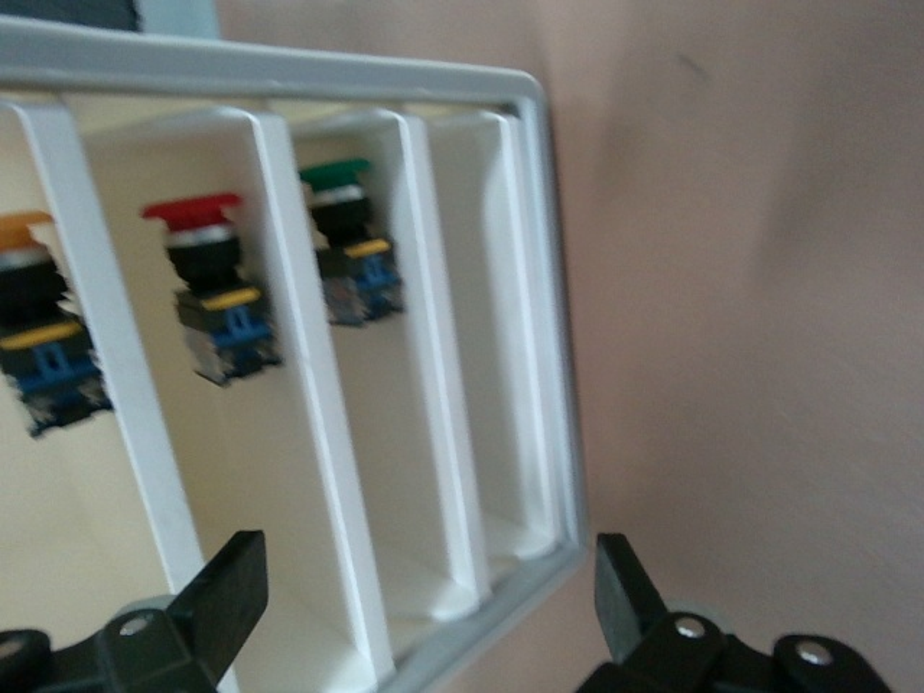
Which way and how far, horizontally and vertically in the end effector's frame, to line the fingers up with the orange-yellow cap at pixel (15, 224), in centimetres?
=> Move 14.4cm to the left and 10.3cm up.
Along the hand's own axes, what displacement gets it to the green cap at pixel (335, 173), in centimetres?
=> It's 5.0cm to the left, 13.6cm up and 10.5cm forward.
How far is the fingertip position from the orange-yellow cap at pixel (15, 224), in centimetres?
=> 18.0cm away.
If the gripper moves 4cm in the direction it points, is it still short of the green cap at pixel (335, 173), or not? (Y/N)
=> Y
